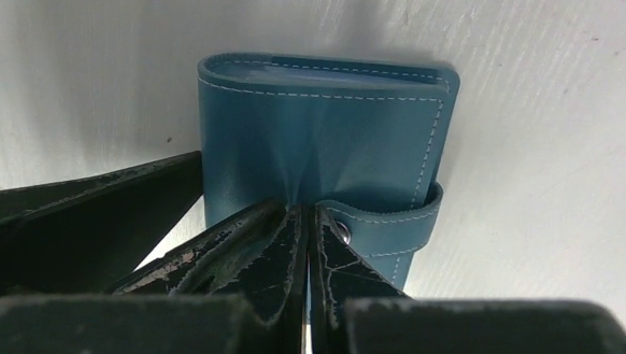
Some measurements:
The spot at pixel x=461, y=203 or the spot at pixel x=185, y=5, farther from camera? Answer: I'd go with the spot at pixel x=461, y=203.
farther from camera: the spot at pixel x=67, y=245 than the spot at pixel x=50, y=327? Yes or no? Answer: yes
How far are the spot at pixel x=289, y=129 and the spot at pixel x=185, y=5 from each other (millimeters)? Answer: It comes to 46 millimetres.
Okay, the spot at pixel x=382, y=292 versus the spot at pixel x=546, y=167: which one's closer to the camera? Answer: Going with the spot at pixel x=382, y=292.
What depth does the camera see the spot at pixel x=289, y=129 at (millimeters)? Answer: The depth is 136 millimetres.
